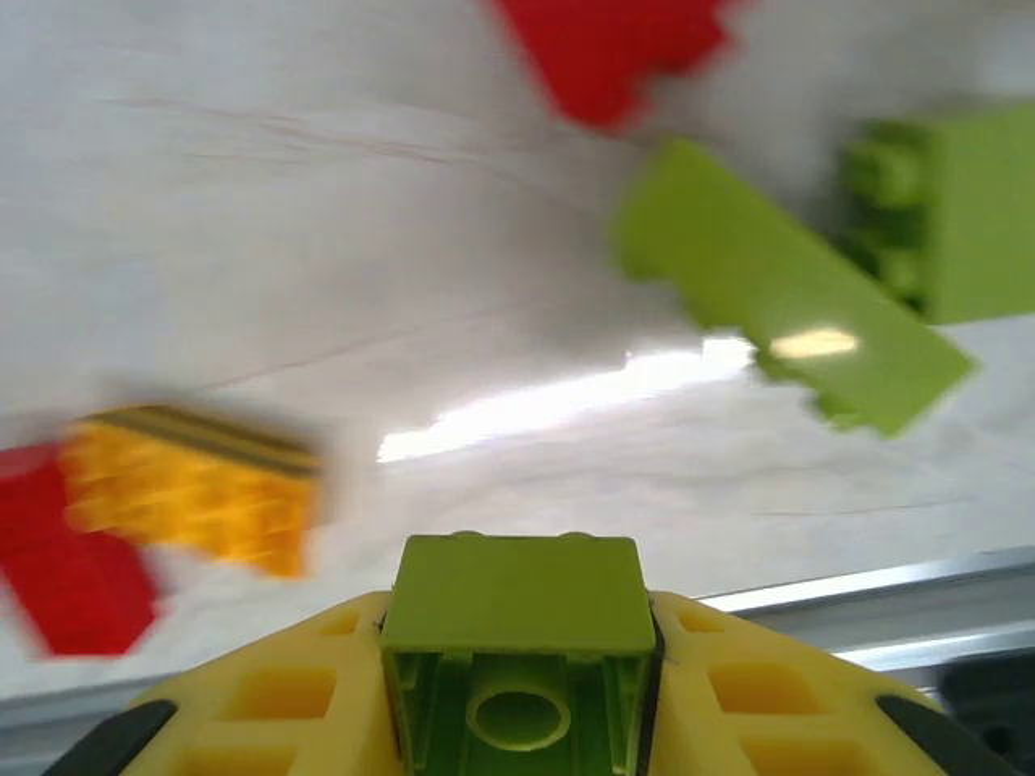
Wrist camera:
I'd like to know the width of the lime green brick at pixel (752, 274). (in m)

0.019 m

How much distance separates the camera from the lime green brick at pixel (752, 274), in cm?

10.3 cm

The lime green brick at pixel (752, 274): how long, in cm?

6.2 cm

